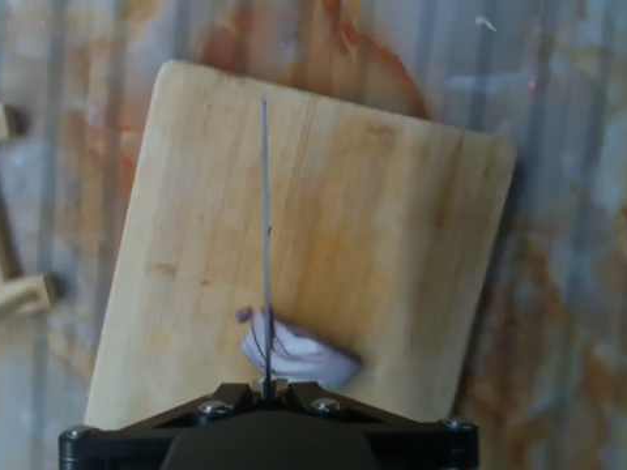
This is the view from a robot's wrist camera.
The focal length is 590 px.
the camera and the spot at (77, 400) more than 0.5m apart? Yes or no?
No.
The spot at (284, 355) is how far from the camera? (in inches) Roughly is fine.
15in.
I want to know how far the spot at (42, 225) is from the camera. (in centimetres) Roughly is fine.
39cm.
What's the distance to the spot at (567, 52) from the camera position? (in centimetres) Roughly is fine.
40cm.
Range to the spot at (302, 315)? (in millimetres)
387mm.
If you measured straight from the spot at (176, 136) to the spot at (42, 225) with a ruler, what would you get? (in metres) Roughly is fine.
0.11m.
